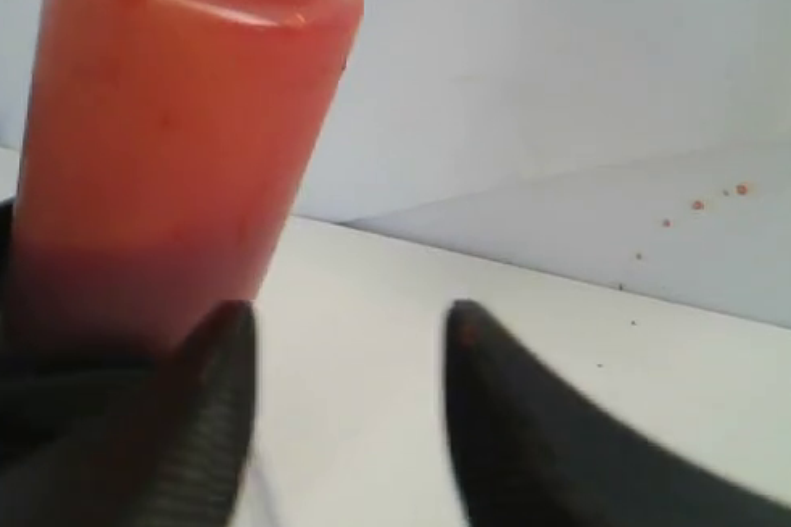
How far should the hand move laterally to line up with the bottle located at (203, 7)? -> left by 2.0 cm
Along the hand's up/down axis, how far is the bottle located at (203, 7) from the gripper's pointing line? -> up by 5.6 cm
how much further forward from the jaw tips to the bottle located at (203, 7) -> 1.4 cm
